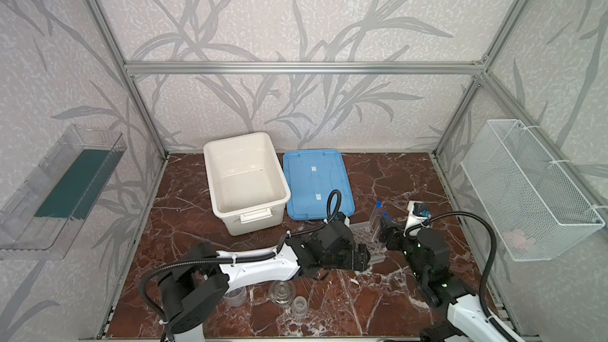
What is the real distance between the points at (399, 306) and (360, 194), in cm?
40.8
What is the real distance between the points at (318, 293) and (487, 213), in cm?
52.9
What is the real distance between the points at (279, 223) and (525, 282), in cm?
74.8
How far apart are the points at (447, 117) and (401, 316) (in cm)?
78.2
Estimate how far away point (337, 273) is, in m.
0.902
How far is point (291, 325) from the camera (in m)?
0.807
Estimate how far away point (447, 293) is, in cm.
58.8
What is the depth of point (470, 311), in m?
0.545
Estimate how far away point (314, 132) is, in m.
1.218
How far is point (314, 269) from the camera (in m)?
0.628
